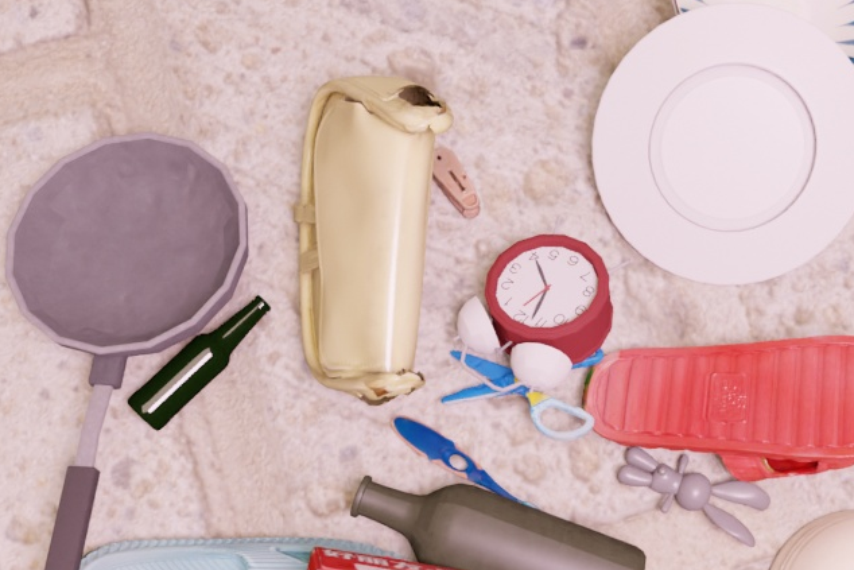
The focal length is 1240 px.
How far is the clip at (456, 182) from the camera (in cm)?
94.7
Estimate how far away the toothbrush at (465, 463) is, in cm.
90.9
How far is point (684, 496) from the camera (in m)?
0.89
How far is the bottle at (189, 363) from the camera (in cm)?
91.0
